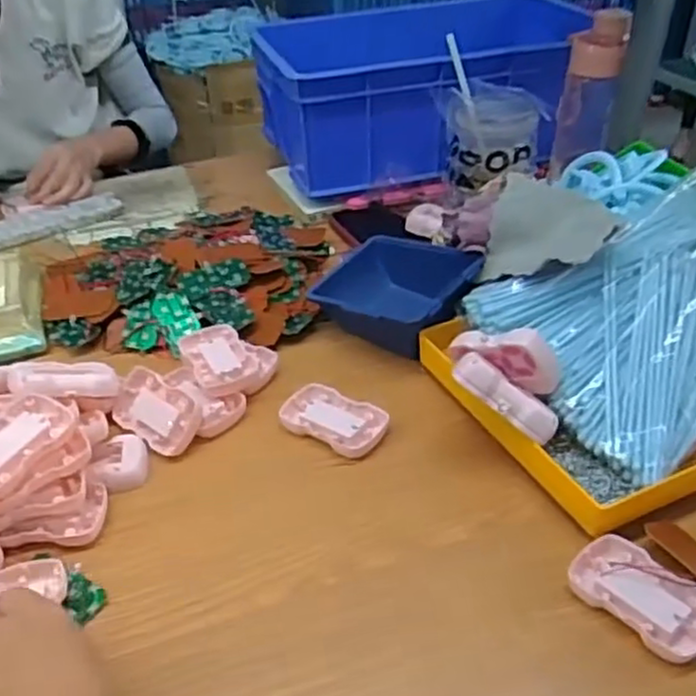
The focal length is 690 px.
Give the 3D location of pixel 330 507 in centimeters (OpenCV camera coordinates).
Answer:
(-1.4, 12.2, 52.1)

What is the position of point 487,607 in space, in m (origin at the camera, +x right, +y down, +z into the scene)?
(0.092, 0.172, 0.445)

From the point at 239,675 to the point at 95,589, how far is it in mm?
128

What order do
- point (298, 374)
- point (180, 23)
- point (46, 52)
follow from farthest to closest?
point (180, 23)
point (46, 52)
point (298, 374)

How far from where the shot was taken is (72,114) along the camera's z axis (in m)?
1.09

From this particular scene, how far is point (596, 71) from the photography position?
0.76 metres

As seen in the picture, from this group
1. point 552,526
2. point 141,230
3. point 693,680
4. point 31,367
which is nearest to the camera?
point 693,680

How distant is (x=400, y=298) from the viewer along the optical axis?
0.74 metres

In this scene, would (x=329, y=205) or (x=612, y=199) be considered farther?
(x=329, y=205)

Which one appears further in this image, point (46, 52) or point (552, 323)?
point (46, 52)

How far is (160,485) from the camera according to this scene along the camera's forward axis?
1.784 ft

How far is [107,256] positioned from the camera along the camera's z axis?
2.596ft

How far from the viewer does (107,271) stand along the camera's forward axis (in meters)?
0.77

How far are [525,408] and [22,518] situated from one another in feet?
1.23

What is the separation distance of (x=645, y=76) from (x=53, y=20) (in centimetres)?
77.2

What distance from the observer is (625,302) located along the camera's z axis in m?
0.56

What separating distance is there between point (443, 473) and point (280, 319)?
255 millimetres

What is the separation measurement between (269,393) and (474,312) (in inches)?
7.73

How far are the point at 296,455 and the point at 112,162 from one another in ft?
2.33

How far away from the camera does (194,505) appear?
533mm

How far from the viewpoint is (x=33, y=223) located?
914 mm

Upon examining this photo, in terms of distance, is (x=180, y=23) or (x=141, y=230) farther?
(x=180, y=23)

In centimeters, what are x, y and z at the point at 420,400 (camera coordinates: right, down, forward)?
(6.4, 4.7, 61.3)
